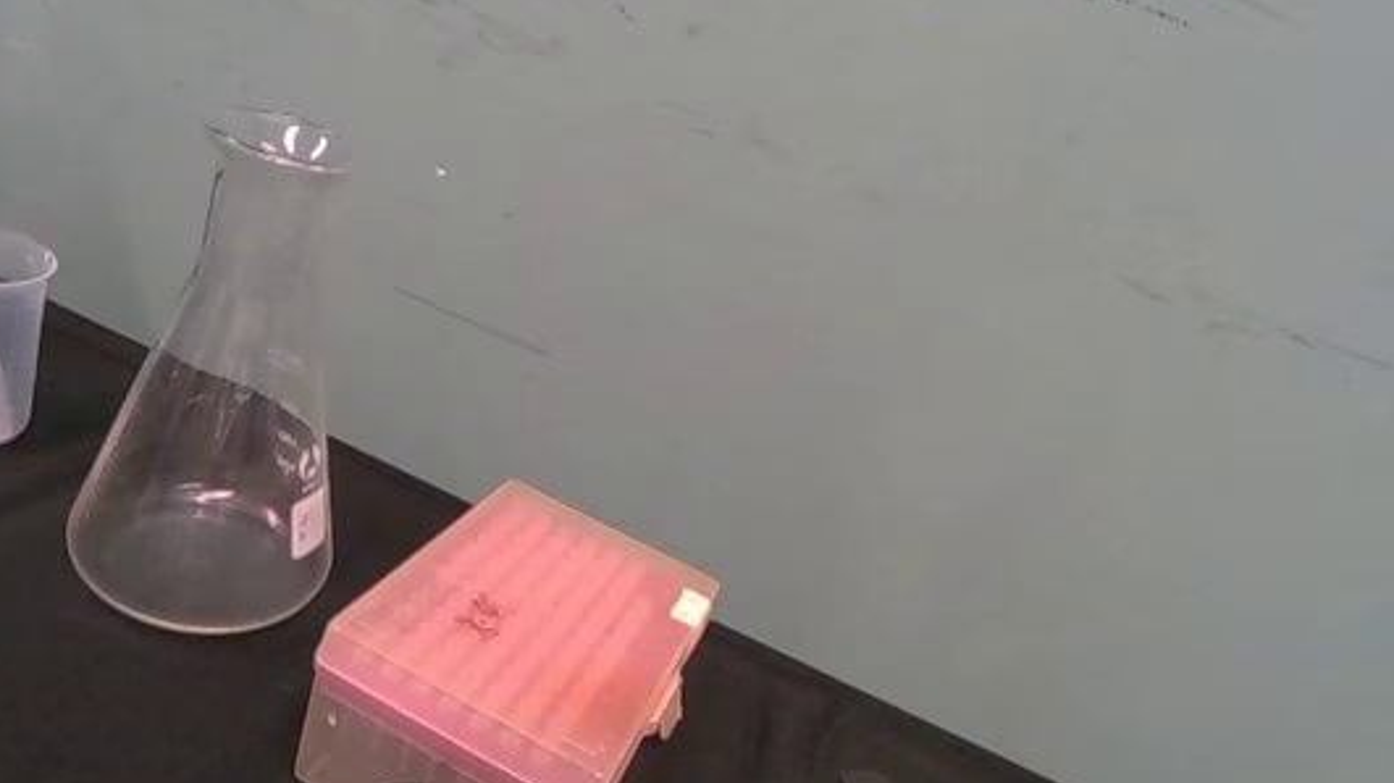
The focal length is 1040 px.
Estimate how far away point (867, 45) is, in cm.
55.0
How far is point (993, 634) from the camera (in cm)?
62.6
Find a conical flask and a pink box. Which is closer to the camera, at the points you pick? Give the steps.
Conical flask: pixel (221, 434), depth ~ 30.1 cm
Pink box: pixel (510, 684), depth ~ 26.7 cm
Compare the depths: 26.7 < 30.1
Closer: pink box
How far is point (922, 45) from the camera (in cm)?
54.1
